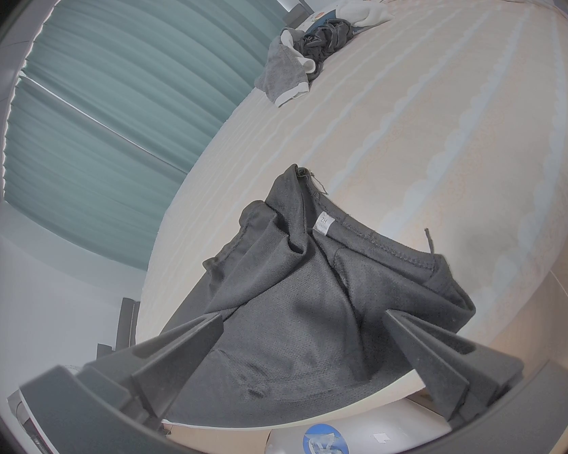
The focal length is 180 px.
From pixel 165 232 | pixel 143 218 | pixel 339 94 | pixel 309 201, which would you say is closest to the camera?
pixel 309 201

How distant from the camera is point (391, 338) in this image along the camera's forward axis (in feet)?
0.255

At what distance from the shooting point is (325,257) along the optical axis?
0.428 ft

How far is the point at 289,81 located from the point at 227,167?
0.264 metres

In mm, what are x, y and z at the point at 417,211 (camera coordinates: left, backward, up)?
(-90, -100, 11)

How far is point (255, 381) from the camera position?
117 mm

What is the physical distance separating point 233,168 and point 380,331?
42.4 cm

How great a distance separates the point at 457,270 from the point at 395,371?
67mm

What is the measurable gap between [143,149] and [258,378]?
1.900 m

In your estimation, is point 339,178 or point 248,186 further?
point 248,186

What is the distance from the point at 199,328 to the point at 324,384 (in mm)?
83

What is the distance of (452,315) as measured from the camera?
0.061m

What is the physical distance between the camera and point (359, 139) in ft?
0.538

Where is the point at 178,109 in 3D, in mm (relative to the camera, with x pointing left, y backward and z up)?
(901, -1198, 978)

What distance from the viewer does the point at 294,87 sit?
333 millimetres

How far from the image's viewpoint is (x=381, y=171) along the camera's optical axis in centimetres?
13.2

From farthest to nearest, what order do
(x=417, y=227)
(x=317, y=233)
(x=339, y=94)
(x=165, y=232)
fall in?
(x=165, y=232), (x=339, y=94), (x=317, y=233), (x=417, y=227)

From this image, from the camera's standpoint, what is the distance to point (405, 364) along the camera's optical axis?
6.7 cm

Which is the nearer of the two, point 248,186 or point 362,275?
point 362,275

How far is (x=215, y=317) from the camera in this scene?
0.293 ft

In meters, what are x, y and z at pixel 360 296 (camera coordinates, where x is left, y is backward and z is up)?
(-0.048, -0.101, -0.044)

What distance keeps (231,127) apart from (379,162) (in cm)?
82.7

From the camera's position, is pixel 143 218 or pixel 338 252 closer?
pixel 338 252
